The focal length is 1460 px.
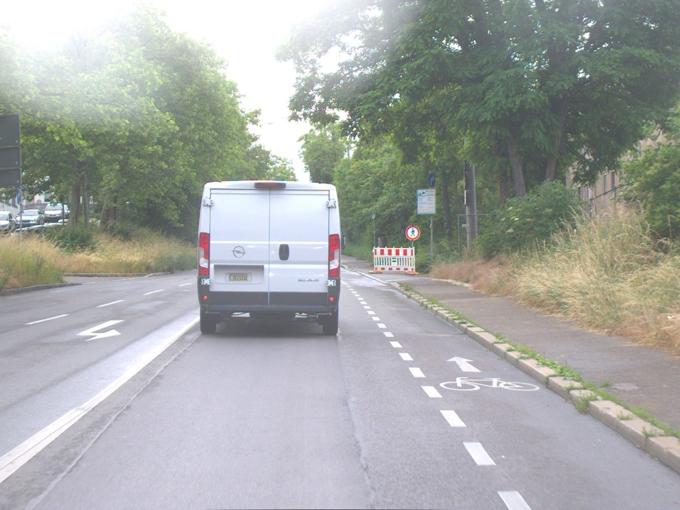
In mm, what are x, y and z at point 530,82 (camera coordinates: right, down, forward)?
(4712, -4257, 36152)

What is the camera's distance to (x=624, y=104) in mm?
38433

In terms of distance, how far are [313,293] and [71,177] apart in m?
48.1

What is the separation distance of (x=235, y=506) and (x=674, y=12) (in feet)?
99.3

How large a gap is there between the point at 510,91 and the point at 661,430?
87.4ft

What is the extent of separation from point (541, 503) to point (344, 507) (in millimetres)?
1115

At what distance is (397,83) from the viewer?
123 feet

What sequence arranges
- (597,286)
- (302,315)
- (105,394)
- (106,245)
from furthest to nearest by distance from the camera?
(106,245), (597,286), (302,315), (105,394)

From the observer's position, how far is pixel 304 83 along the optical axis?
135ft

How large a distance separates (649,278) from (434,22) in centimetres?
1597

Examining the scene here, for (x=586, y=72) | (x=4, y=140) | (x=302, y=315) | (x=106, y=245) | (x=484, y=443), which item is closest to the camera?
(x=484, y=443)

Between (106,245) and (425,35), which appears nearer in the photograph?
(425,35)

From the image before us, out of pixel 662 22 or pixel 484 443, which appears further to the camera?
pixel 662 22

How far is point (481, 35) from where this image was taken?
126ft

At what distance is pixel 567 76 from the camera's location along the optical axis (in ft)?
120

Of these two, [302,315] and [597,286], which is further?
[597,286]

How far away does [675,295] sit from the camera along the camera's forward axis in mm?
19243

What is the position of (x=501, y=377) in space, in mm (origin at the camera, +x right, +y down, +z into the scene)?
(1686, 1265, 15217)

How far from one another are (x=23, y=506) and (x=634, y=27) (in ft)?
99.8

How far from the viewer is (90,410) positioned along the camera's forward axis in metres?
12.0

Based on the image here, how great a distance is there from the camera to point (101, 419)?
1147 centimetres

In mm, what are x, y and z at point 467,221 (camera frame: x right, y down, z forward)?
(5211, -1360, 59568)

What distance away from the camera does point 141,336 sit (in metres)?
20.6
